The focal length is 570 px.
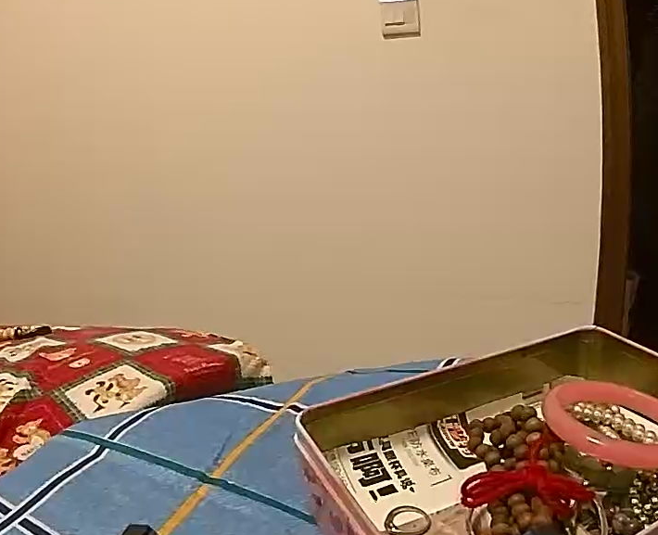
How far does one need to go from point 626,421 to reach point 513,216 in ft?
3.46

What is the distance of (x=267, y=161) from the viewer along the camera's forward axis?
139.1 cm

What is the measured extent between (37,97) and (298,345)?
111.2 centimetres

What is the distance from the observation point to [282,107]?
53.03 inches

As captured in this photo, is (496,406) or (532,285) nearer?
(496,406)

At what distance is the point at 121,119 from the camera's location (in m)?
1.48

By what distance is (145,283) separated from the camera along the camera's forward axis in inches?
62.48

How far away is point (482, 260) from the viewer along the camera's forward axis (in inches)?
50.84

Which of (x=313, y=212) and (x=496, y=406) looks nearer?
(x=496, y=406)

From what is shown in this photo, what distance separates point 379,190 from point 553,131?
42.3 centimetres

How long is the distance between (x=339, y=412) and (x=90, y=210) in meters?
1.51

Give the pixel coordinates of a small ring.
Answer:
(407,521)

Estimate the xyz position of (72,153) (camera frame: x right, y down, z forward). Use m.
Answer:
(-0.750, -0.366, 1.557)

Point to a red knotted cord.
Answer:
[523,487]

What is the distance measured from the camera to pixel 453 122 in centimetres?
123.6

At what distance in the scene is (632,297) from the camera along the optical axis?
1.85 m

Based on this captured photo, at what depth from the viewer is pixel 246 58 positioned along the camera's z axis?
1.34 metres

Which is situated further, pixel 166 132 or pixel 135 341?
pixel 166 132

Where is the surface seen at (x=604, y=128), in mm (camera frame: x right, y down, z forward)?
(593, -329, 1128)
